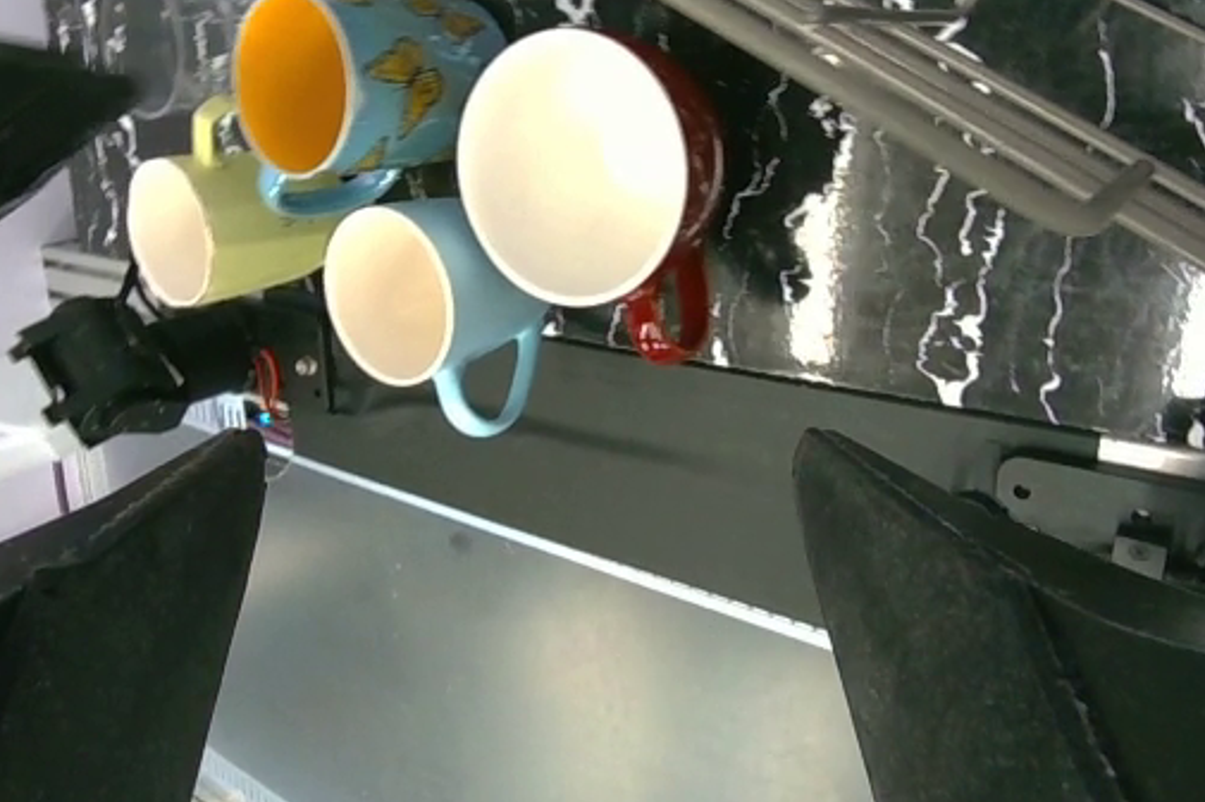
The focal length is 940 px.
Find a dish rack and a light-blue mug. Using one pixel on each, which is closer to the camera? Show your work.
Dish rack: pixel (1043, 146), depth ≈ 20.9 cm
Light-blue mug: pixel (418, 301), depth ≈ 45.4 cm
Depths: 20.9 < 45.4
Closer: dish rack
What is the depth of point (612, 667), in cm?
52.8
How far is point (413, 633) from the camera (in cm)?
63.8
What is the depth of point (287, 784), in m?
0.800
